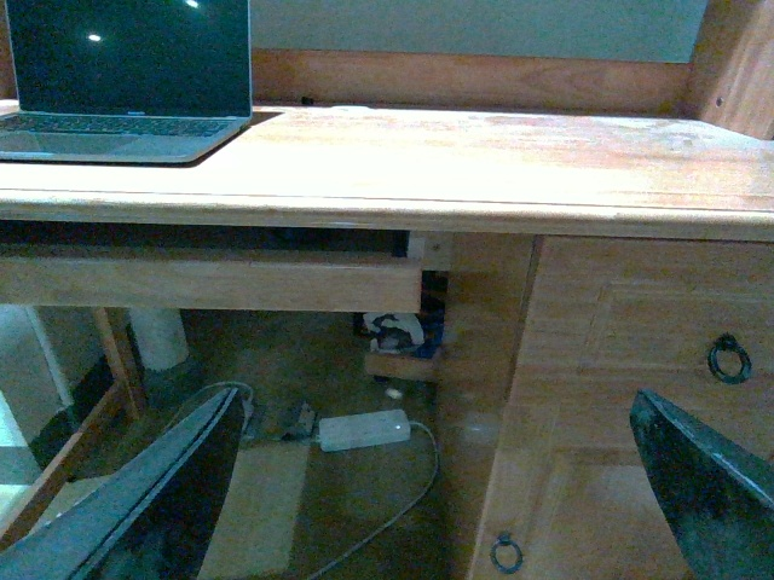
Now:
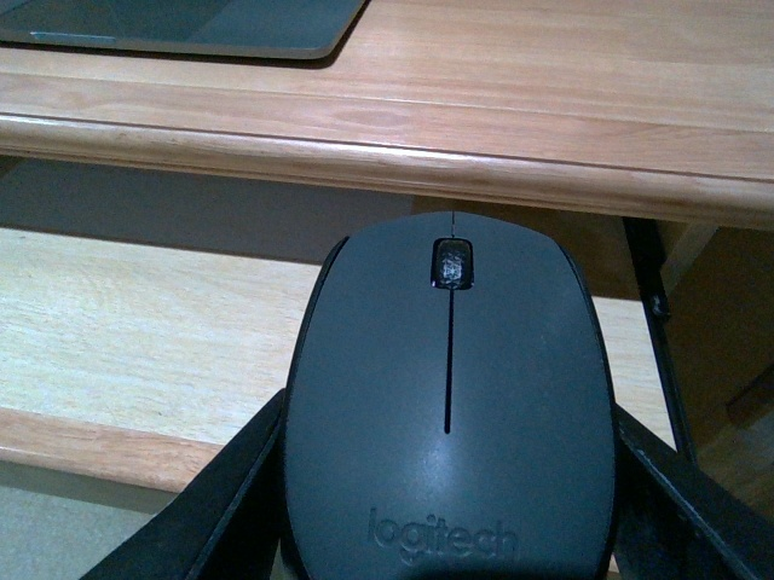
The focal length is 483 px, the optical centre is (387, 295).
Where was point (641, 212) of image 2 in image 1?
[360, 220]
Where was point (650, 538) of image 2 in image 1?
on the gripper
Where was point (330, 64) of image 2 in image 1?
[193, 165]
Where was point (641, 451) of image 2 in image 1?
on the gripper
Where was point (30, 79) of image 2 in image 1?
out of view
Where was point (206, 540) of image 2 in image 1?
on the gripper
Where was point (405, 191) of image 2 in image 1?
[230, 221]
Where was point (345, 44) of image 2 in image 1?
[211, 155]
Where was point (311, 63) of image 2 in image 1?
[181, 164]
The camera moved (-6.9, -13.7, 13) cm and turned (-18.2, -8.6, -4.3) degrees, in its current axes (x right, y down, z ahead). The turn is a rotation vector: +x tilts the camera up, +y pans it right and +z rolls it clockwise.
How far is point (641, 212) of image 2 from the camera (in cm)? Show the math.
In image 1: (360, 220)
Lens distortion: small
Without the rotation = (360, 220) rotated by (18.2, 8.6, 4.3) degrees = (447, 49)
Disparity in x = 447 - 641 = -194 px
Pixels from centre = 447 - 387 = 60 px
Depth = (focal length · move right - pixels from centre · move ahead) / disparity = (483 · (-6.9) - 60 · 13) / (-194) = (-3332.7 - 780) / (-194) = -4112.7 / (-194) = 21.2 cm
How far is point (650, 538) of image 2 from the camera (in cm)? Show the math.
In image 1: it moves with the camera, so can't triangulate
Depth ≈ 7.5 cm
